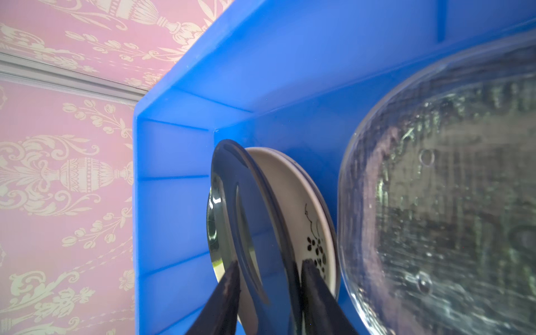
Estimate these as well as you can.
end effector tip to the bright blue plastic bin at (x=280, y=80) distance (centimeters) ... 11.4
